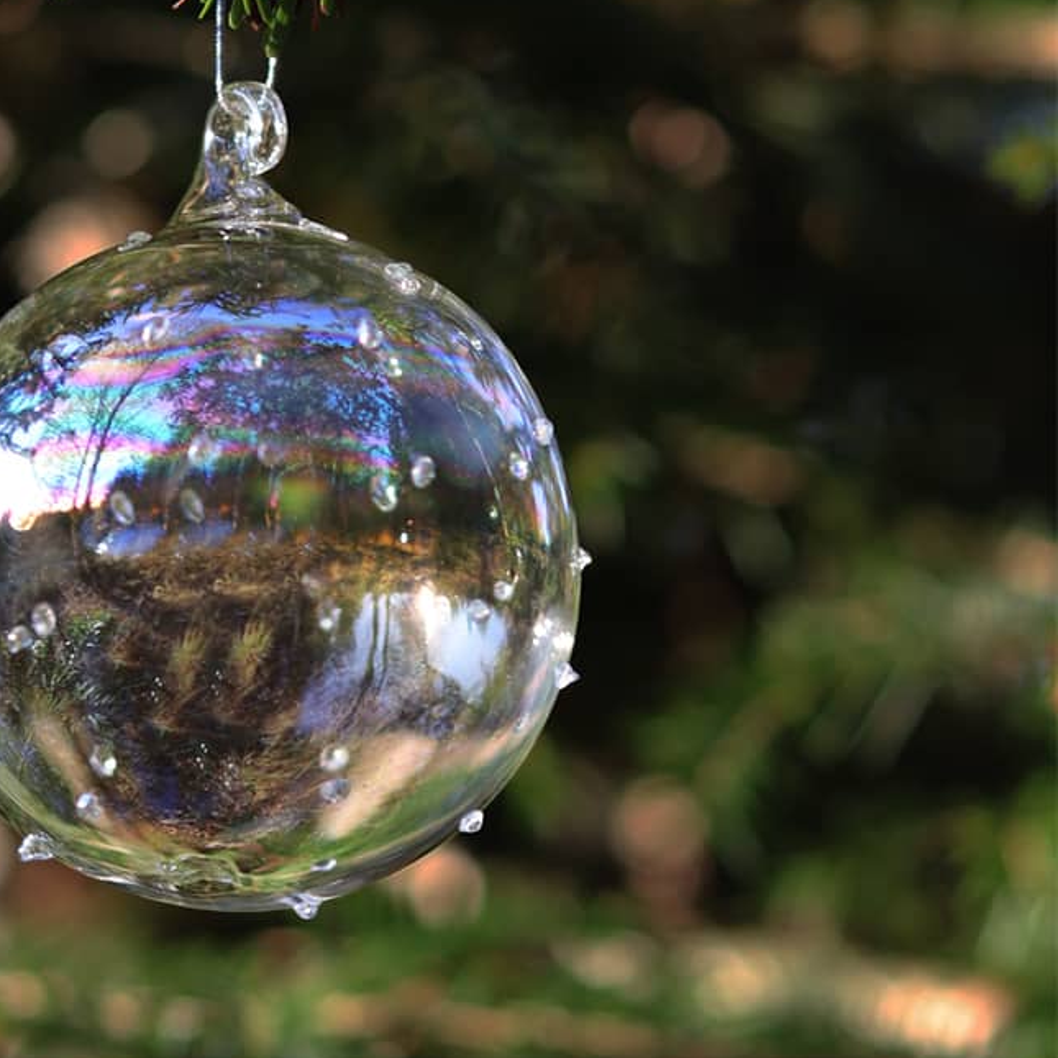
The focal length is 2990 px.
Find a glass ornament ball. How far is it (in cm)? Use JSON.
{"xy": [237, 555], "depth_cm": 33.3}
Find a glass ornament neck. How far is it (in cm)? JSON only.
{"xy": [240, 161], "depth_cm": 37.4}
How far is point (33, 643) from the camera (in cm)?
33.7
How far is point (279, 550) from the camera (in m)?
0.333
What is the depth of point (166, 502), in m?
0.333
